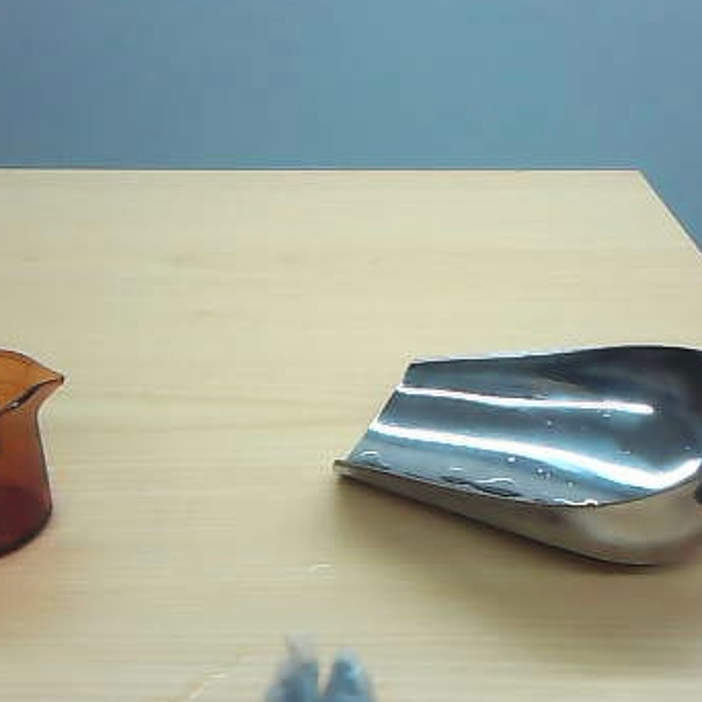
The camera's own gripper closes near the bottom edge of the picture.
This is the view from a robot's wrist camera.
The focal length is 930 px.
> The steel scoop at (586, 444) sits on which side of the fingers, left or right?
right
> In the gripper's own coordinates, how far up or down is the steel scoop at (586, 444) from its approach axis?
17.5 cm down
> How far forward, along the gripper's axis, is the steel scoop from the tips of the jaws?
~25.2 cm
